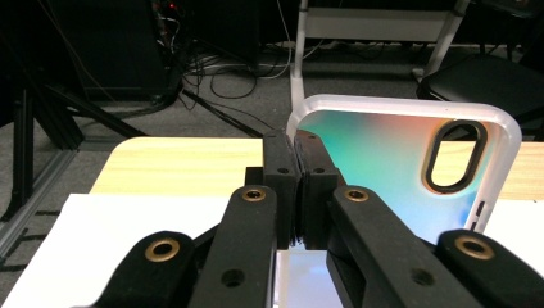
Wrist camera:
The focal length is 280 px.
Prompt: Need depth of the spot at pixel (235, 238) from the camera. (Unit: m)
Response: 0.06 meters

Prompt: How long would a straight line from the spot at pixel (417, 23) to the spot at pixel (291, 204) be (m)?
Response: 1.61 meters

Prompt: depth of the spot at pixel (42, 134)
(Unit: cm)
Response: 121 centimeters

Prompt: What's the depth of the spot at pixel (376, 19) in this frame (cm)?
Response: 135 centimeters

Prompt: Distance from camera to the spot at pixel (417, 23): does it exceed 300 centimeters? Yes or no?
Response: No

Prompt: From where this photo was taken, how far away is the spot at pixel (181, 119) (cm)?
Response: 132 centimeters

